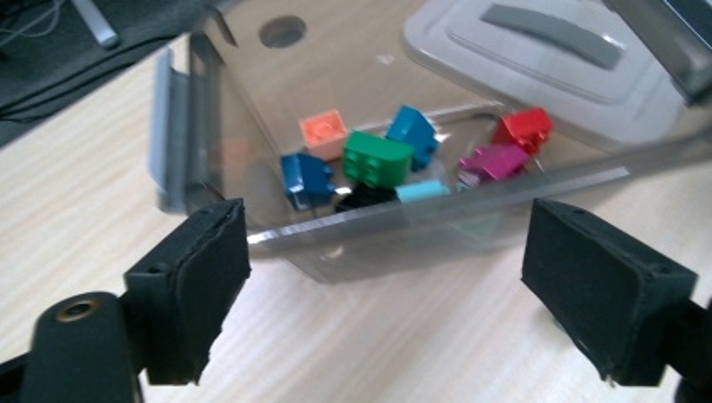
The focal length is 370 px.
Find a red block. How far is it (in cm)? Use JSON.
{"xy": [523, 130], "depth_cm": 25.7}
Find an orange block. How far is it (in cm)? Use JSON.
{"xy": [323, 126], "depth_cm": 28.2}
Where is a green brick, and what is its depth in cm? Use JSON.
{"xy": [376, 157], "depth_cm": 24.5}
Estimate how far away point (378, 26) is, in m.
0.369
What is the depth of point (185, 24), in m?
1.387
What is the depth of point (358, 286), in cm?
25.2
